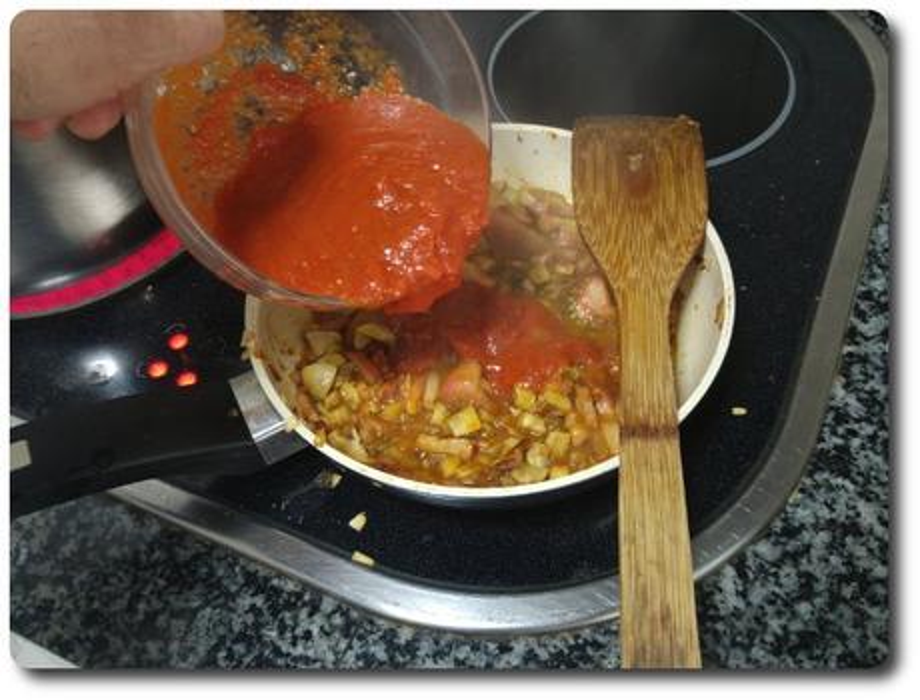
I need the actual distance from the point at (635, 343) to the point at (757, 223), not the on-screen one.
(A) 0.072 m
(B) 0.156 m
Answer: (B)
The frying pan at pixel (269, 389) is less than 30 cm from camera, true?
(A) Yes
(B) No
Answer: (B)
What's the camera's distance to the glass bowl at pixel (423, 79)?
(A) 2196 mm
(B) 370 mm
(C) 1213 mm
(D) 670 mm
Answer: (D)
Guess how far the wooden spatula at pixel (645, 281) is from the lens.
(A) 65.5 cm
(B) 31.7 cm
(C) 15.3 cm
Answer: (A)
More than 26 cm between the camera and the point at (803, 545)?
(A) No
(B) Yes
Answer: (B)
